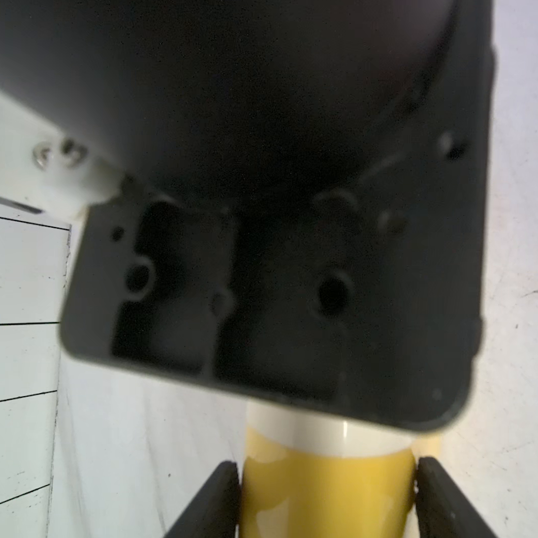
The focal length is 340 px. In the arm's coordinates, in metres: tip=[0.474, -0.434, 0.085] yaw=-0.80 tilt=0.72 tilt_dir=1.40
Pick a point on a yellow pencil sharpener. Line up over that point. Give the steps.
Yellow pencil sharpener: pixel (327, 504)
Where the gripper would land: (308, 470)
Gap right in the picture ≈ 0.013 m
Gap up in the picture ≈ 0.002 m
Picture right, in the arm's axes = (cos(yaw), sin(yaw)) = (cos(-0.80), sin(-0.80)) = (0.697, -0.717)
Picture up, in the arm's axes = (-sin(yaw), cos(yaw)) = (0.717, 0.697)
Move = gap right · picture right + gap up · picture up = 0.013 · (0.697, -0.717) + 0.002 · (0.717, 0.697) = (0.010, -0.008) m
New position = tip + move = (0.474, -0.434) + (0.010, -0.008) = (0.484, -0.442) m
Length of the move = √(0.010² + (-0.008)²) = 0.013 m
Lined up before moving (within 0.02 m)? 0.013 < 0.02, so yes
